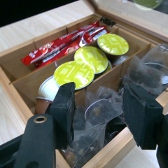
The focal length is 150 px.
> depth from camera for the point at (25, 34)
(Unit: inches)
Approximately 16.7 inches.
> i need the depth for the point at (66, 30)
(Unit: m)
The point at (66, 30) sits about 0.292 metres away.
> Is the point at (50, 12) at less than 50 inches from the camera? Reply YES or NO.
YES.
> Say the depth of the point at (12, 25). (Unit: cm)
Approximately 46.4 centimetres.
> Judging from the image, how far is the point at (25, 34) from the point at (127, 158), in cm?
Around 39.2 centimetres.
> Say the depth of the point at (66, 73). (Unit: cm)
Maybe 19.9 centimetres.
